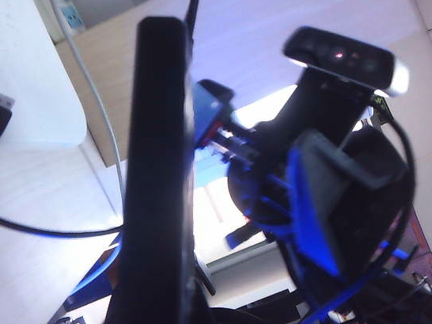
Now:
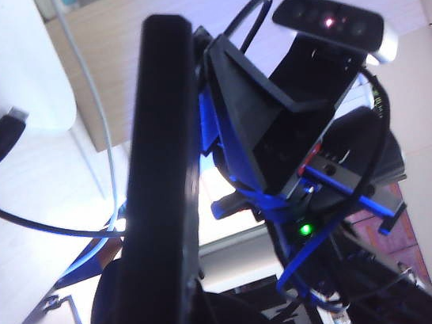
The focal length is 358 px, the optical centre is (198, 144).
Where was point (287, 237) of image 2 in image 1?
moved
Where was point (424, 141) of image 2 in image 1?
[430, 147]
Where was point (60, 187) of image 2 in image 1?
[73, 201]
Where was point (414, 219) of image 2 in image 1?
[426, 226]
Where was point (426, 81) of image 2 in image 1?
[427, 87]
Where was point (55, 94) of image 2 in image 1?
[67, 111]
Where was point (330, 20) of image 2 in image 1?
moved
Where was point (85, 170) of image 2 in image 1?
[96, 185]
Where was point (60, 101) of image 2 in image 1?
[72, 117]
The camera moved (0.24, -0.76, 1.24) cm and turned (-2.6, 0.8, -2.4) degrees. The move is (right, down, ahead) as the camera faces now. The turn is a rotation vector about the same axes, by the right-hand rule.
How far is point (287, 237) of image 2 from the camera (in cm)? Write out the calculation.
Match in image 1: it moved, so can't triangulate
Estimated depth ≈ 30.8 cm
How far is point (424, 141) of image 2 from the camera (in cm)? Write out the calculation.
Match in image 1: (430, 147)
Lens distortion: small
Corrected for the turn = (430, 147) rotated by (2.6, -0.8, 2.4) degrees = (423, 140)
Shift in x = 423 - 424 = -1 px, too small to triangulate
Estimated depth ≈ 370.1 cm
